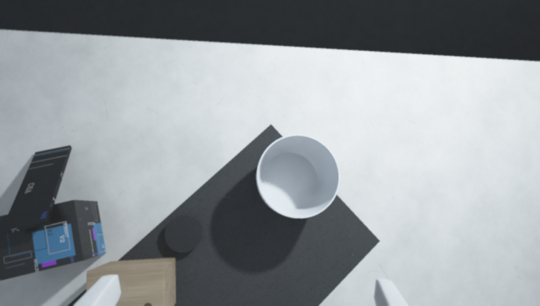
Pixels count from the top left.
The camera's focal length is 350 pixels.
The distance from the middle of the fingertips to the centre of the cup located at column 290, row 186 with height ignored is 9.1 cm.
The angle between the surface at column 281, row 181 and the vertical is 90°.
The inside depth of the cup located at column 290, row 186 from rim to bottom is 7.0 cm.
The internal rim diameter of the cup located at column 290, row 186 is 9.2 cm.
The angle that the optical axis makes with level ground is 79°.
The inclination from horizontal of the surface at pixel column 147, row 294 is 0°.
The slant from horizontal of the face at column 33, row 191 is 42°.
